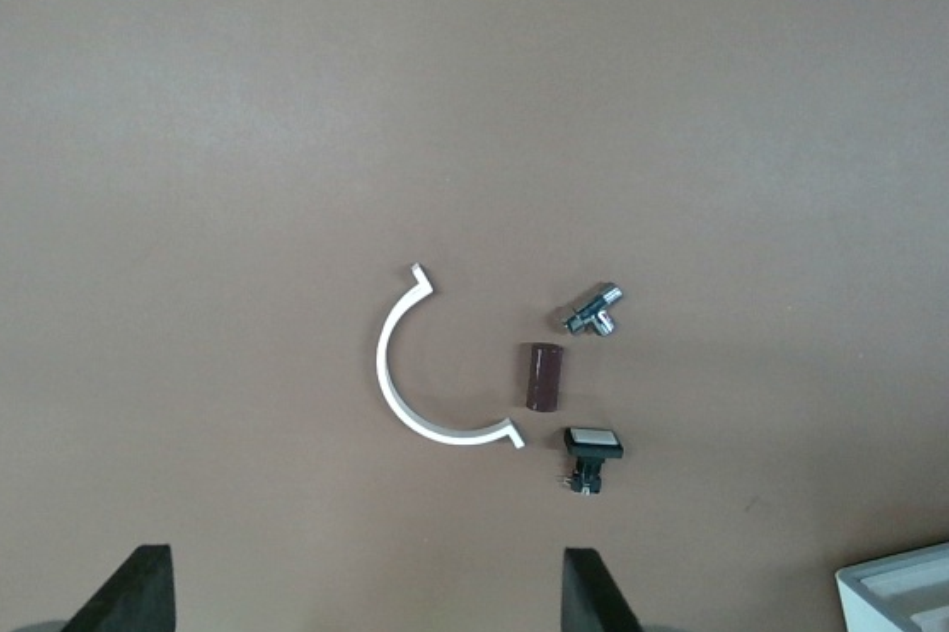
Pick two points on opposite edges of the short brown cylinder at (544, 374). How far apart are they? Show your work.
Real size ≈ 6.4 cm
Edge pixels: (542, 411), (547, 343)
Size in pixels = √((547 - 542)² + (411 - 343)²) = 68 px
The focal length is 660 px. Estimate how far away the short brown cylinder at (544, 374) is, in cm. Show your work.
Depth = focal length · real size / size in pixels = 660 · 6.4 / 68 = 62.1 cm
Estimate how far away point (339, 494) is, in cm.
66.8
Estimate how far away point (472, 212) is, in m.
0.610
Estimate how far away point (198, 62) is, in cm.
59.3
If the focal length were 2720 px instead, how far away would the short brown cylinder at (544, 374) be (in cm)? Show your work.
Depth = focal length · real size / size in pixels = 2720 · 6.4 / 68 = 256.0 cm
